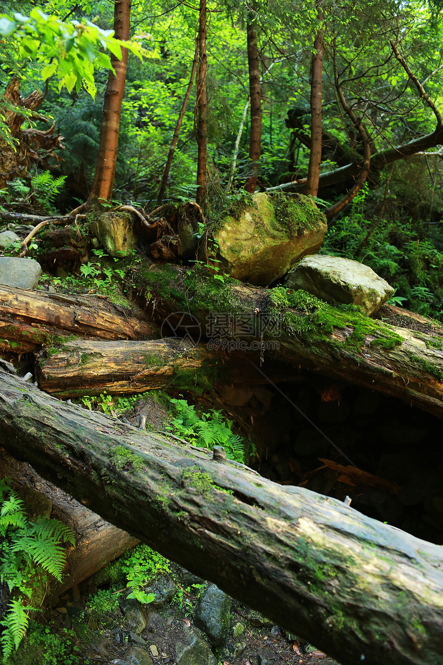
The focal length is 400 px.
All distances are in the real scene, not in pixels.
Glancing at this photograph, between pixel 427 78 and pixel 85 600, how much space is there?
922cm

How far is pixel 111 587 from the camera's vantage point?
12.4ft

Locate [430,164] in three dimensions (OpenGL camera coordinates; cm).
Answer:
(481, 387, -912)

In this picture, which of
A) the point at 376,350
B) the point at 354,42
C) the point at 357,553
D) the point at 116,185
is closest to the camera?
the point at 357,553

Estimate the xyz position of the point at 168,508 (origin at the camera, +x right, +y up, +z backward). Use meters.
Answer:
(-0.31, -1.04, -2.36)

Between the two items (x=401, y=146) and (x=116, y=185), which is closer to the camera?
(x=401, y=146)

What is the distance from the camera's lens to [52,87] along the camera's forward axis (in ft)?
37.7

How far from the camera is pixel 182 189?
6.58m

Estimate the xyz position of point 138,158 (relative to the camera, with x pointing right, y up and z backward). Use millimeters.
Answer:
(-2107, 4430, -10094)

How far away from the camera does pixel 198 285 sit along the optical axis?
5.93 meters

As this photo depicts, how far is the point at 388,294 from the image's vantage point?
18.7 feet

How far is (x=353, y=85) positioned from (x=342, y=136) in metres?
1.09

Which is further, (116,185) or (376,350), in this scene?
(116,185)

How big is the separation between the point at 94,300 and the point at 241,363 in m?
2.46

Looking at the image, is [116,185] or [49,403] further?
[116,185]

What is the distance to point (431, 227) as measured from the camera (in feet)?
32.5

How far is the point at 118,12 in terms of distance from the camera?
670 cm

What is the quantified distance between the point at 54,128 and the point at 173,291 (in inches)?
203

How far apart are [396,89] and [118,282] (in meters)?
8.54

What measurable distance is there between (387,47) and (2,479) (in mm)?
10939

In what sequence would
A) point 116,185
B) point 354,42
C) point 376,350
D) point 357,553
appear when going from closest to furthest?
point 357,553 < point 376,350 < point 354,42 < point 116,185

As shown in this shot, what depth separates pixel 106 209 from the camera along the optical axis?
6.90m

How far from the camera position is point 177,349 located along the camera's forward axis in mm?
5801
